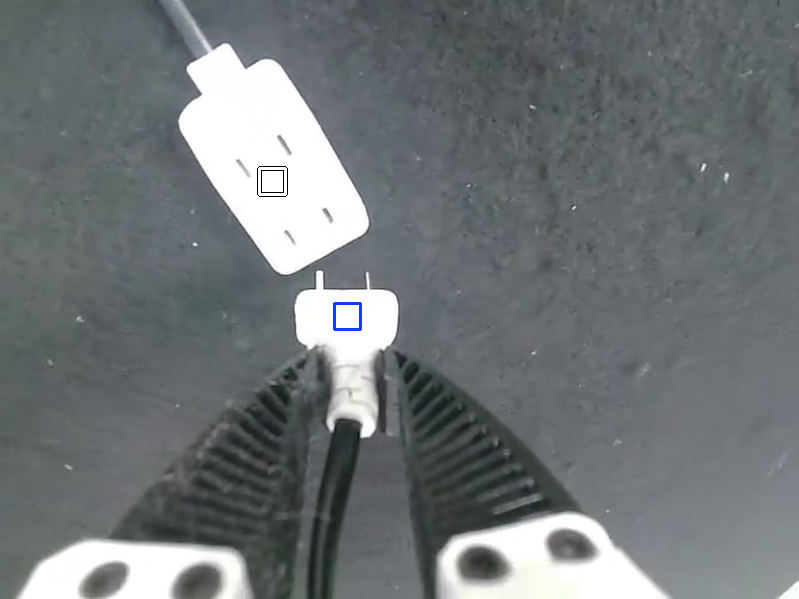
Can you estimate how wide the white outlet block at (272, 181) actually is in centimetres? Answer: About 3.1 centimetres.
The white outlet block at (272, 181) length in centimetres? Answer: About 5.8 centimetres.
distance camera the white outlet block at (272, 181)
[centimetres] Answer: About 14.5 centimetres.
